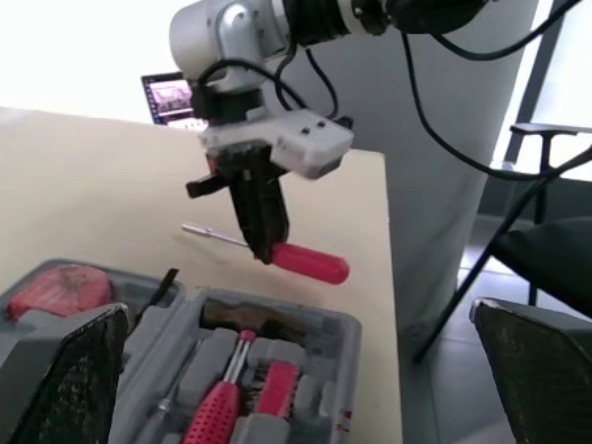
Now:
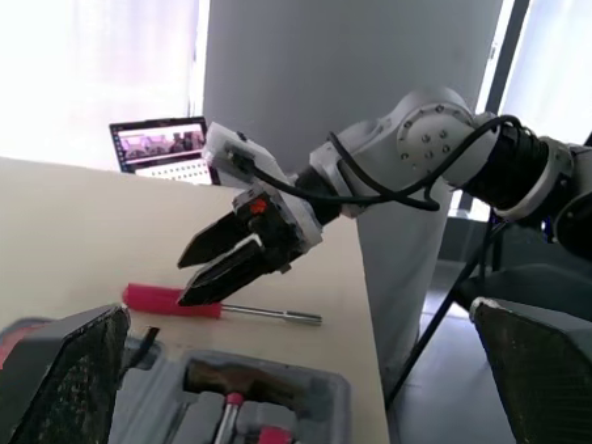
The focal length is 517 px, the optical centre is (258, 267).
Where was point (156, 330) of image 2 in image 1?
[175, 271]
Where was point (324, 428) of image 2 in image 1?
[332, 364]
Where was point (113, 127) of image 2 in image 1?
[144, 79]
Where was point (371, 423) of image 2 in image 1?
[381, 362]
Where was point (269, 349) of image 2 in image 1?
[286, 291]
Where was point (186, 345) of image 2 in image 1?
[204, 285]
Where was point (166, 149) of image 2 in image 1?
hidden
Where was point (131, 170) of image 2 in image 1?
[164, 122]
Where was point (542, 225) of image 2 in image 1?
moved
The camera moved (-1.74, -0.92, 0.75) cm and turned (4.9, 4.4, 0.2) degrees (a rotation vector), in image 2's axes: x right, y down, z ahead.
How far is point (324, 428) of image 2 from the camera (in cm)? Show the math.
Match in image 1: (332, 364)
Lens distortion: small
Without the rotation = (332, 364) rotated by (-4.9, -4.4, -0.2) degrees = (293, 409)
Shift in x = 293 - 324 = -31 px
Pixels from centre = 293 - 258 = 35 px
Depth = (focal length * move right - pixels from centre * move ahead) / shift = (517 * (-1.74) - 35 * 0.75) / (-31) = (-899.58 - 26.25) / (-31) = -925.83 / (-31) = 29.9 cm
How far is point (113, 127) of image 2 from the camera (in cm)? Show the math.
Match in image 1: (144, 79)
Lens distortion: small
Without the rotation = (144, 79) rotated by (-4.9, -4.4, -0.2) degrees = (105, 125)
Shift in x = 105 - 113 = -8 px, too small to triangulate
Depth ≈ 104.0 cm
